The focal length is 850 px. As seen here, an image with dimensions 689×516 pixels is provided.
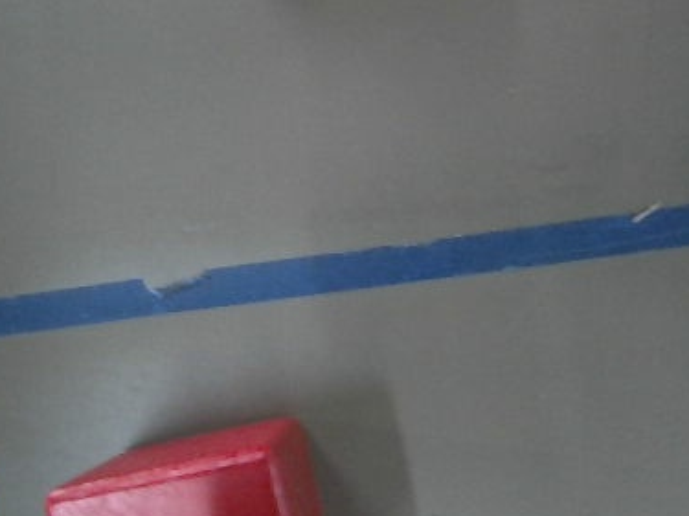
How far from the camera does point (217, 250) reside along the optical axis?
0.711 ft

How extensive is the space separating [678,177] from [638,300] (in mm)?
31

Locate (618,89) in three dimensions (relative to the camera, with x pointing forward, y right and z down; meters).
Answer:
(0.213, 0.067, -0.041)

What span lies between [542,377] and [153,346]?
9.8 cm

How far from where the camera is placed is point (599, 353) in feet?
0.687

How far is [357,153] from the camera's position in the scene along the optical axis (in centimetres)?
21.6

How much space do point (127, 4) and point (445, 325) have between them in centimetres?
11.4

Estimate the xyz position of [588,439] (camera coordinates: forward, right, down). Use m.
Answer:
(0.208, 0.060, 0.045)

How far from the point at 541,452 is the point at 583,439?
1.1 centimetres

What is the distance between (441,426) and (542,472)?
27 millimetres

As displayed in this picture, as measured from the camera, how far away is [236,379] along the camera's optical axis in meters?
0.215

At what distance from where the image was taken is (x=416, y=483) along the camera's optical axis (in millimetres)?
210

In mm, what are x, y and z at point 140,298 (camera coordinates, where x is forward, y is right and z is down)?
(217, -52, 10)

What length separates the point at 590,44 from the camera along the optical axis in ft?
0.701

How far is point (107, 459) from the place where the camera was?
0.707 ft

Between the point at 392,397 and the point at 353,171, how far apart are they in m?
0.057

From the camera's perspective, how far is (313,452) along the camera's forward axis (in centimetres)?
21.3

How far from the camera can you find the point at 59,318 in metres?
0.218
